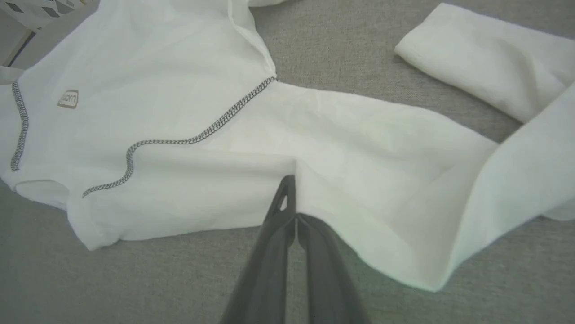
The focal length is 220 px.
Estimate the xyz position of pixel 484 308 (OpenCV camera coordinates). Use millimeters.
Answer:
(92, 69, 98)

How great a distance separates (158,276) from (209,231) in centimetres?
4.6

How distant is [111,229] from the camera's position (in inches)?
6.56

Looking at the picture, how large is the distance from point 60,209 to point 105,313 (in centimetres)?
11.0

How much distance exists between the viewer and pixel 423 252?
10.7 cm

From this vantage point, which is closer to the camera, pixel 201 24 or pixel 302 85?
pixel 302 85

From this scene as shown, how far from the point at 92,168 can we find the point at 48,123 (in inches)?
4.50

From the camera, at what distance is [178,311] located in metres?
0.137

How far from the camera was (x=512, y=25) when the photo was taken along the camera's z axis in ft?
0.435

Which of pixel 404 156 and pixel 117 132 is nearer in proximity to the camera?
pixel 404 156

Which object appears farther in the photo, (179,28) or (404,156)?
(179,28)

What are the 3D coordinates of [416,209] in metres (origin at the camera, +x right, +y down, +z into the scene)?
(0.067, 0.025, 0.114)

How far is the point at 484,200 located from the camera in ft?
0.308

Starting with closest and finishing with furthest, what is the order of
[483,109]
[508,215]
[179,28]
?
[508,215], [483,109], [179,28]

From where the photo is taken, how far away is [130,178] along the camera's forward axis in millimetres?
176

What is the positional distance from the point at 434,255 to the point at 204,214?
13.3 centimetres

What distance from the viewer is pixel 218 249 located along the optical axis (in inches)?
5.57

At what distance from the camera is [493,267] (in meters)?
0.102

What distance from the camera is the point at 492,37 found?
0.436 feet

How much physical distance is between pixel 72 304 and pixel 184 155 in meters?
0.151

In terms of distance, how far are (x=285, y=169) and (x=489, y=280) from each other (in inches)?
4.54

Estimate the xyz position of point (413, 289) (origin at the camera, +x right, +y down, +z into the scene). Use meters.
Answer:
(0.063, 0.064, 0.109)

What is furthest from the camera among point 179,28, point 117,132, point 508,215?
point 179,28
